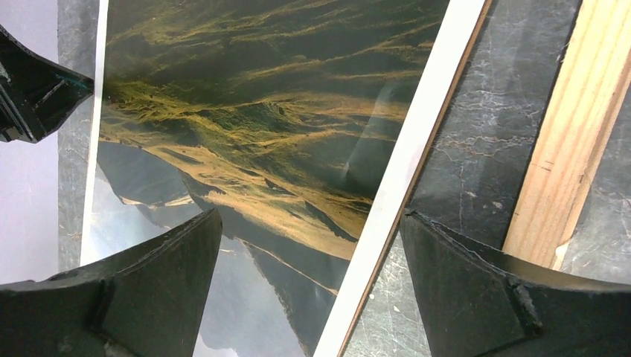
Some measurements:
Is pixel (218,172) in excess of 40 cm from the lens?
Answer: No.
From where this photo was taken, how far away is pixel (206,245) in centimeters? Just the number.
Answer: 12.7
Is pixel (208,300) nearer to the camera than pixel (299,15), or the other way round?
Answer: pixel (299,15)
hey which is further back, pixel (460,257) or pixel (399,282)
Answer: pixel (399,282)
What is the distance between the camera and pixel (55,129) in centimeters? Just the number.
Answer: 25.6
How far does pixel (460,257) sit from pixel (206,245) in centimeters? Just the number.
Answer: 9.2
